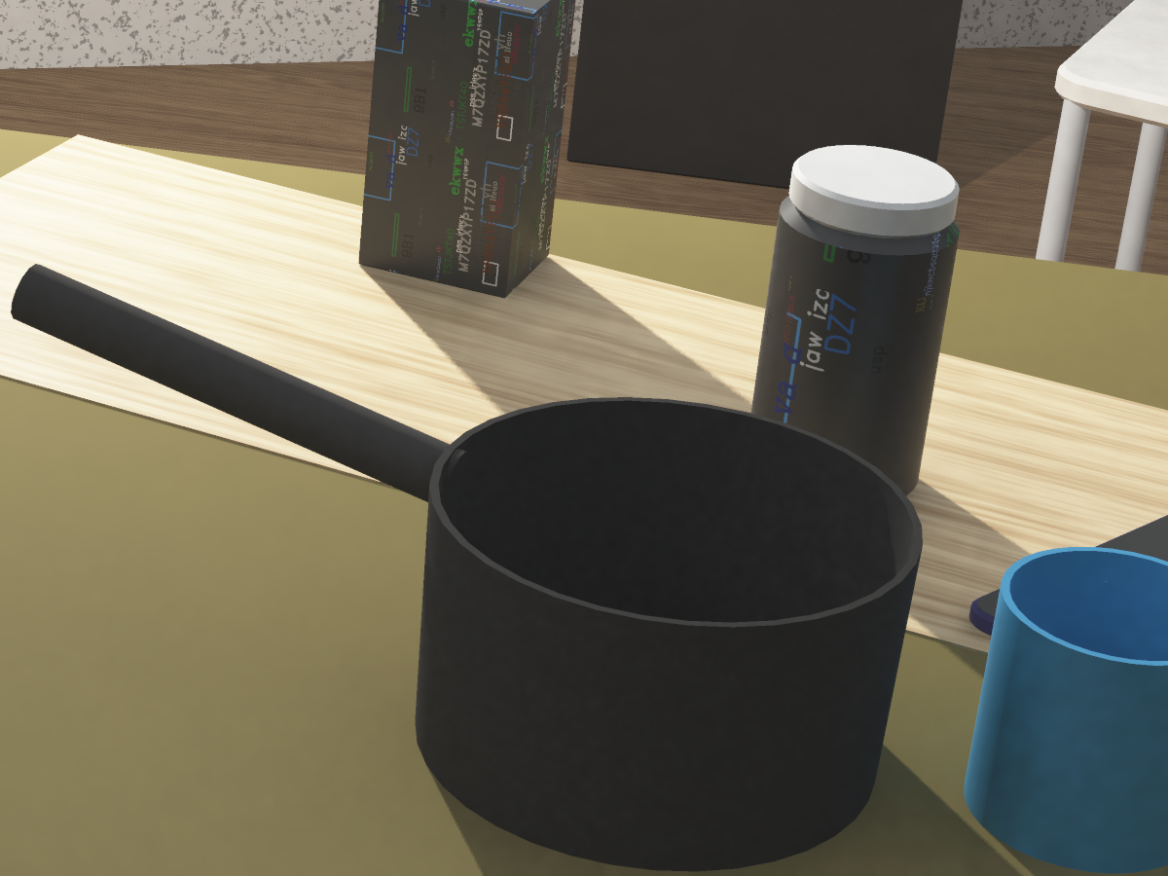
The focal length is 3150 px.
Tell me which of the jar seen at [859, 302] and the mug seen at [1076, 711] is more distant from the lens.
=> the jar
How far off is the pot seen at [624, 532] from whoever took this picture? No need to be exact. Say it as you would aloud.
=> one hundred seventeen centimetres
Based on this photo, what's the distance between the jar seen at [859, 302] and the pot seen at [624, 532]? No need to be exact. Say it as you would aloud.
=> fifteen centimetres
